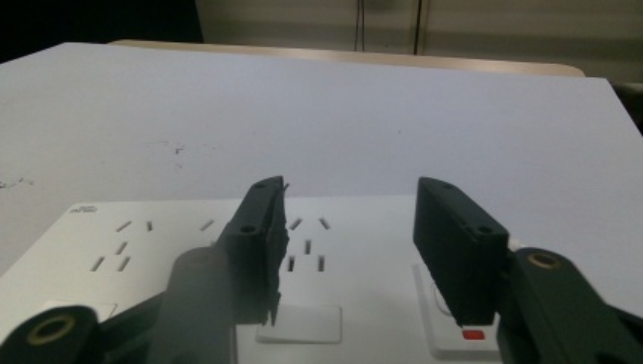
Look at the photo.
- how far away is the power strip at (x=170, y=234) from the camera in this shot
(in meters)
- About 0.159 m.
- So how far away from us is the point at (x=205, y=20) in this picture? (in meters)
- About 1.526 m.
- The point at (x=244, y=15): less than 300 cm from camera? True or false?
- True.
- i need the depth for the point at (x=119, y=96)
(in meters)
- About 0.374 m.
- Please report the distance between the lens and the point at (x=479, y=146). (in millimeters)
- About 241 mm.
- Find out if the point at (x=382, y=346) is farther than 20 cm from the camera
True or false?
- False.
